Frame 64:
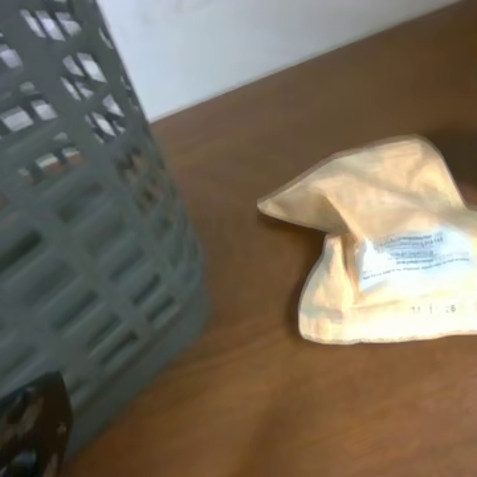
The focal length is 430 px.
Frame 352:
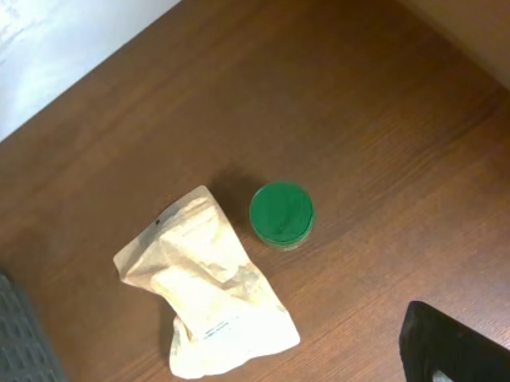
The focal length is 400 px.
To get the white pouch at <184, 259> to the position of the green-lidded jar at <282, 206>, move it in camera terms 104 millimeters to the right, 66 millimeters up and 55 millimeters back.
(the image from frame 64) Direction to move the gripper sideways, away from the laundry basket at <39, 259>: right.
